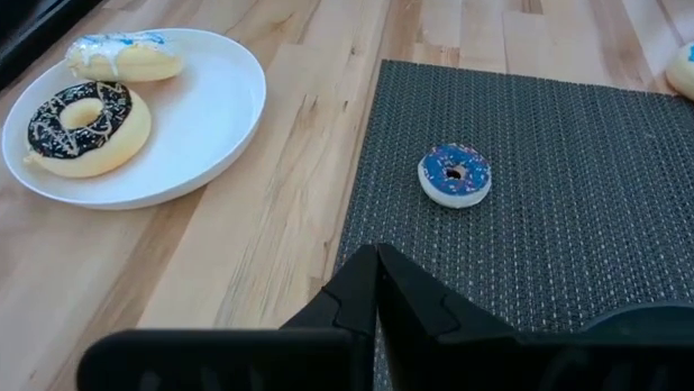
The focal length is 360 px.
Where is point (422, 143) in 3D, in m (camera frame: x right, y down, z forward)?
(0.059, -0.041, 0.287)

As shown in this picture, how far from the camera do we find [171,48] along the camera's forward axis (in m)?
0.291

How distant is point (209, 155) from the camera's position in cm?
27.2

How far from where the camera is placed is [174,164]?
10.55 inches

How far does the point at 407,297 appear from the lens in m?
0.071

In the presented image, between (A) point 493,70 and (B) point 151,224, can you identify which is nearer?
(B) point 151,224

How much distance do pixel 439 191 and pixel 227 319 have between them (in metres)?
0.153

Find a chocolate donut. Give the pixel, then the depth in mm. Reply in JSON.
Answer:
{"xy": [88, 127], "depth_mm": 250}

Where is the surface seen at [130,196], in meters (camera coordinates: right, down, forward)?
(-0.150, 0.000, 0.250)

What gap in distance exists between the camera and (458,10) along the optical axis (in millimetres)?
400

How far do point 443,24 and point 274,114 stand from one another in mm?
212

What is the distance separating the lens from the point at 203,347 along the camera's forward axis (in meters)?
0.034

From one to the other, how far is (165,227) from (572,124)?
0.322 meters

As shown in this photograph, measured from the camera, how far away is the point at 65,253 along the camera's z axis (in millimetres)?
230

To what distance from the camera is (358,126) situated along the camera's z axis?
29.7cm

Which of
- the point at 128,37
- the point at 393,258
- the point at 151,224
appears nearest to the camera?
the point at 393,258

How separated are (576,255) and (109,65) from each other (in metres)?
0.349

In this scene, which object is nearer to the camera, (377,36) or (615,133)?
(615,133)
